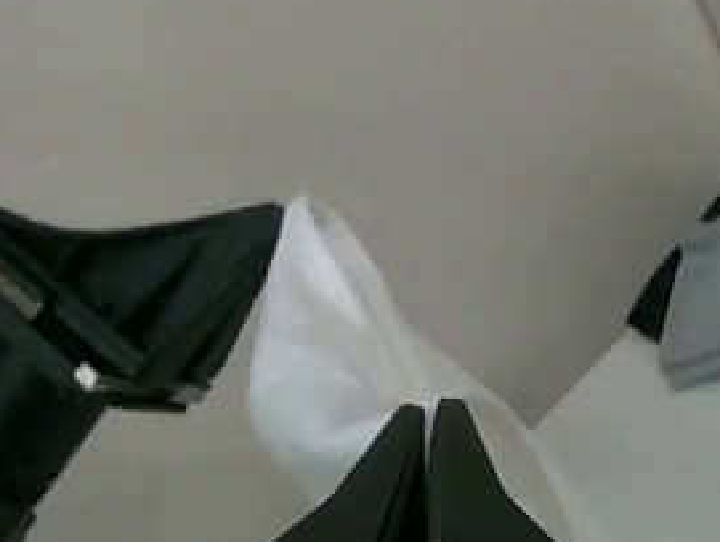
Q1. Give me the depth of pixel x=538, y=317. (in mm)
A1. Roughly 1009 mm.

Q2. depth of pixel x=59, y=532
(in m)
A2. I'd estimate 0.844 m.

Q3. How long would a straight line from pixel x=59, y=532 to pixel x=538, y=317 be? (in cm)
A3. ~46.9 cm

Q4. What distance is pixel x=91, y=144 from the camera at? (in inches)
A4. Approximately 31.7 in.

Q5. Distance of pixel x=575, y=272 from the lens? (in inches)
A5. Estimated at 40.2 in.

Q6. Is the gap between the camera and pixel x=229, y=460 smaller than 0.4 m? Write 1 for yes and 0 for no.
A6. 0

